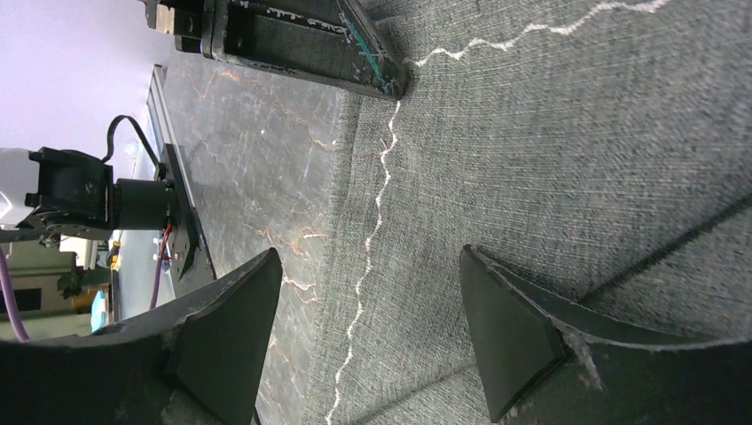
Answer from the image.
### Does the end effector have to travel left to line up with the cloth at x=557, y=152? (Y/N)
N.

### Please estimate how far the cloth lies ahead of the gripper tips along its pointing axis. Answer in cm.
1.7 cm from the fingertips.

